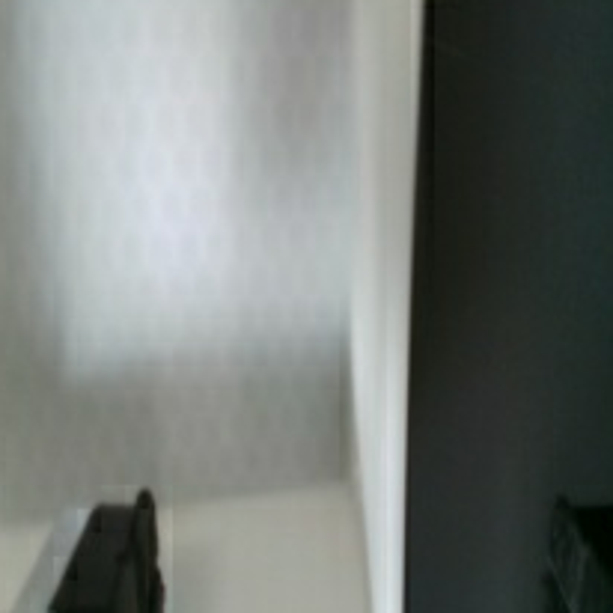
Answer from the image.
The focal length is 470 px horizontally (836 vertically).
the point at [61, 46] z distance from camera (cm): 11
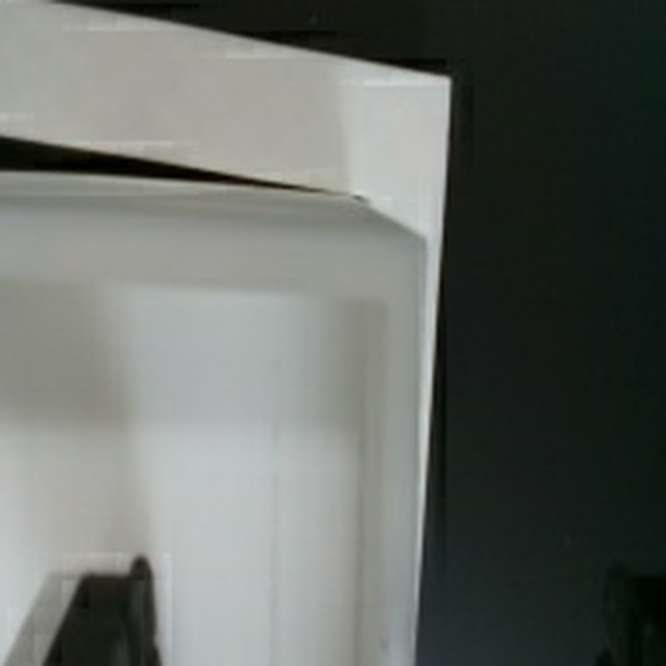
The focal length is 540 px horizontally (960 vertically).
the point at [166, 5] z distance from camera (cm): 17
